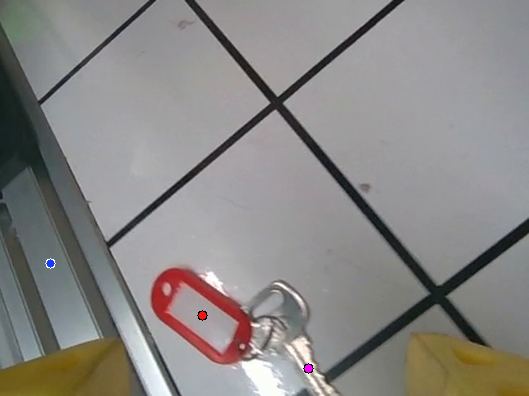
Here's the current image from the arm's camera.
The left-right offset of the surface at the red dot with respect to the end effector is two centimetres left.
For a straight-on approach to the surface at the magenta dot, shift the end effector two centimetres right and seven centimetres down.
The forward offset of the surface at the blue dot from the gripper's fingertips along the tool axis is twelve centimetres.
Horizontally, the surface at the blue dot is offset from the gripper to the left.
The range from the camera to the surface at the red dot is twenty centimetres.
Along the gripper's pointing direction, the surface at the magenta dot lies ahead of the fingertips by six centimetres.
